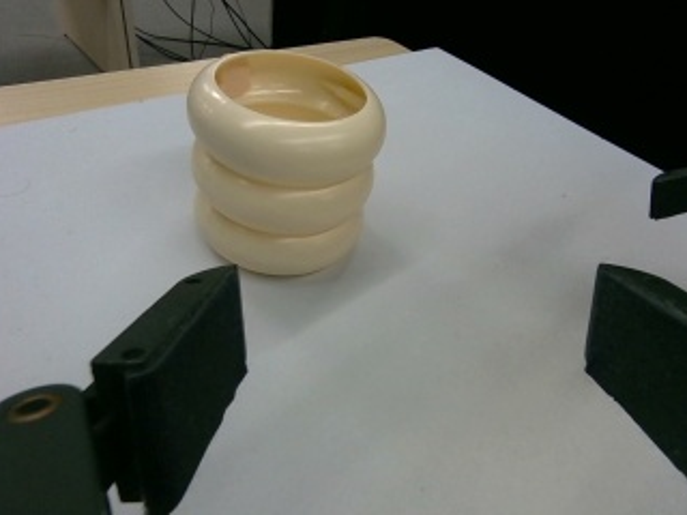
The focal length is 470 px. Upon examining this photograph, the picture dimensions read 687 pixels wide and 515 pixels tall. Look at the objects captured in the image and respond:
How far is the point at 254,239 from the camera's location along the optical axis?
25.9 cm

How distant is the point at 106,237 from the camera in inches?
11.31

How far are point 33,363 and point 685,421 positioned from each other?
0.252 m

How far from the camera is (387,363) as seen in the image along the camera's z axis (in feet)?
0.835

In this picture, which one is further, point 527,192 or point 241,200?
point 527,192

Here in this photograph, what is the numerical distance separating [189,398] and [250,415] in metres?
0.158

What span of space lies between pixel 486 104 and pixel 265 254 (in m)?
0.375

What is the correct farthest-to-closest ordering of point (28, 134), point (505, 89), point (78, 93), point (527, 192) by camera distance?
point (505, 89) → point (78, 93) → point (527, 192) → point (28, 134)

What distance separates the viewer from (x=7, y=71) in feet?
5.799

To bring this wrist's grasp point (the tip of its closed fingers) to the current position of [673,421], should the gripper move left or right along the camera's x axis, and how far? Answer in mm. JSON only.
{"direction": "right", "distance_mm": 35}

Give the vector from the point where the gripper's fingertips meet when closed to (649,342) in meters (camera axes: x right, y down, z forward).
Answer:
(0.034, 0.007, -0.037)

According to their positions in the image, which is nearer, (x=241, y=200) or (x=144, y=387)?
(x=144, y=387)

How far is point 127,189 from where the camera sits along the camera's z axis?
0.320m

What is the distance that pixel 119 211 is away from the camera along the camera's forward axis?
0.999 feet

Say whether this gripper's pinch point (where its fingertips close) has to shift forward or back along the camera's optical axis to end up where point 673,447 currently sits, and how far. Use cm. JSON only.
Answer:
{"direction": "back", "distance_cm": 4.0}

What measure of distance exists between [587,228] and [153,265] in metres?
0.332

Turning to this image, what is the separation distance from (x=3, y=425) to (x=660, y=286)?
0.102 metres

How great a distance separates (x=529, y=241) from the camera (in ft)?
1.159

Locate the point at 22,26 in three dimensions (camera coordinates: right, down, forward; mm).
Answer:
(-1323, -956, 2028)

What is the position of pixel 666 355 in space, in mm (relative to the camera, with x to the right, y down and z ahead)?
(53, 16, 72)

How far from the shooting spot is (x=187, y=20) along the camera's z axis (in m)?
2.207

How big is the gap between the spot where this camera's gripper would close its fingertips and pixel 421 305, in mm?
180

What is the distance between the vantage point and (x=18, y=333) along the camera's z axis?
0.771 feet

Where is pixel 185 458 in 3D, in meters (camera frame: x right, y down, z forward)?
(-0.024, 0.031, 0.073)

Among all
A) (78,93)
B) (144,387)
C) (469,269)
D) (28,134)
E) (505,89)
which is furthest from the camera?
(505,89)

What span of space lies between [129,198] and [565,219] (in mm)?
334

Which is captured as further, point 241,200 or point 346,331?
point 346,331
